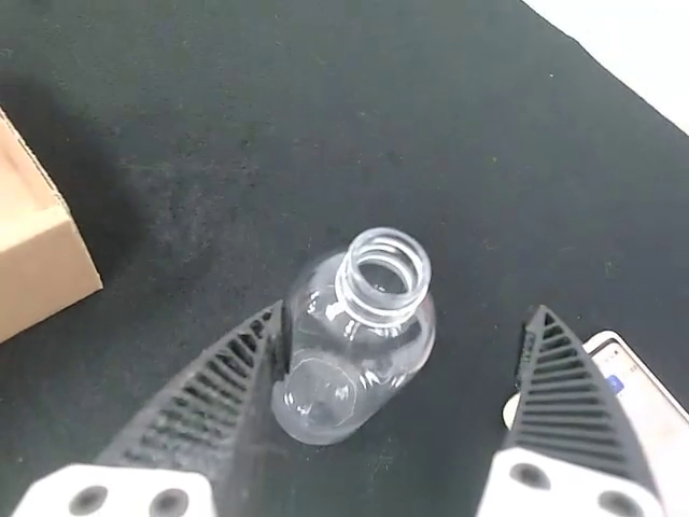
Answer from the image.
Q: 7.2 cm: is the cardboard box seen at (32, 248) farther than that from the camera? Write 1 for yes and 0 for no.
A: 1
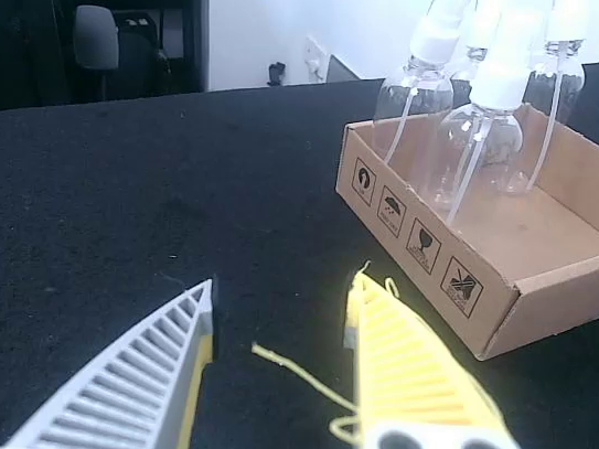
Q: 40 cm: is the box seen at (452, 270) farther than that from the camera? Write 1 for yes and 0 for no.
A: 0
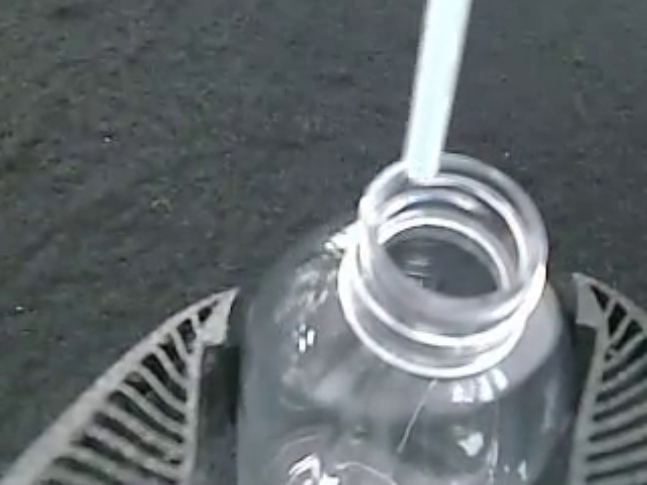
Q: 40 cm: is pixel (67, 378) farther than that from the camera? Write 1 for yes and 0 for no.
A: 0
